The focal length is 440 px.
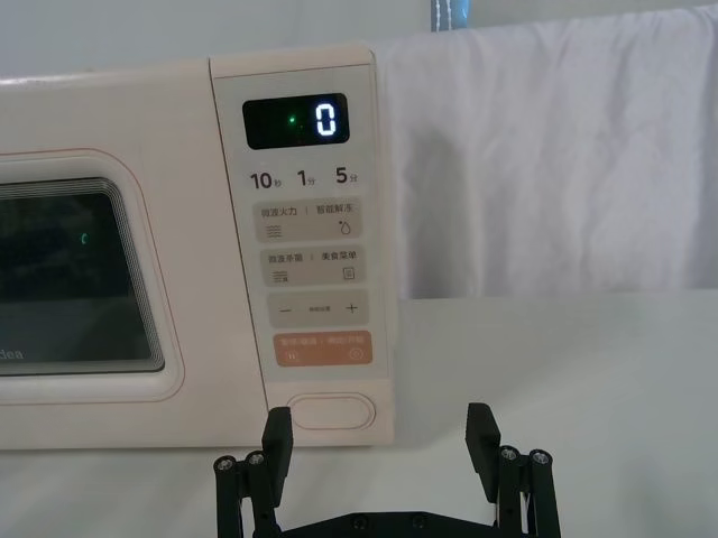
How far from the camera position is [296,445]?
0.969 feet

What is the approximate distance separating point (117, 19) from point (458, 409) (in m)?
0.838

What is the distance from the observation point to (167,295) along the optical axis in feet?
0.862

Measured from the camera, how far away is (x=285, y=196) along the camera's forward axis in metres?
0.235

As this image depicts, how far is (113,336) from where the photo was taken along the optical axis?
0.280m

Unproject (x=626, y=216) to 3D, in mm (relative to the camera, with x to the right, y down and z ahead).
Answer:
(347, -71, 566)

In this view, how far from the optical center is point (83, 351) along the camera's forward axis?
28.6 centimetres

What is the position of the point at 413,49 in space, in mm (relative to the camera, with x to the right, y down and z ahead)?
(65, -262, 519)

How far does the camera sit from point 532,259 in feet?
1.964

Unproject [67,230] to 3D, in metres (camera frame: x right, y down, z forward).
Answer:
(-0.169, -0.024, 0.255)

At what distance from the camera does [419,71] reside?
0.526 m

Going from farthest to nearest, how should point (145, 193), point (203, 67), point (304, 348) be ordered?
point (304, 348), point (145, 193), point (203, 67)

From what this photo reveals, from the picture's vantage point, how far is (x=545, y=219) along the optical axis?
22.75 inches

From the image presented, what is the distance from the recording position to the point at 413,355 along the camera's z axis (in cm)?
41.6

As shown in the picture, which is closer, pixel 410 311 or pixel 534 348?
pixel 534 348

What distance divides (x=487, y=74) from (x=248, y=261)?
0.415 metres

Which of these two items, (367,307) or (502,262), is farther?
(502,262)

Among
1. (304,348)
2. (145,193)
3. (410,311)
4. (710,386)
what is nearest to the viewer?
(145,193)

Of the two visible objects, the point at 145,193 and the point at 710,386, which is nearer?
the point at 145,193

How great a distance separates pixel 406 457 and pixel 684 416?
0.208 meters

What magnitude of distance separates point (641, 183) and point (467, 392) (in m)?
0.389

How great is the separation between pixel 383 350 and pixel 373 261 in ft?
0.187

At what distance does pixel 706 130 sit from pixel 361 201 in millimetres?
518
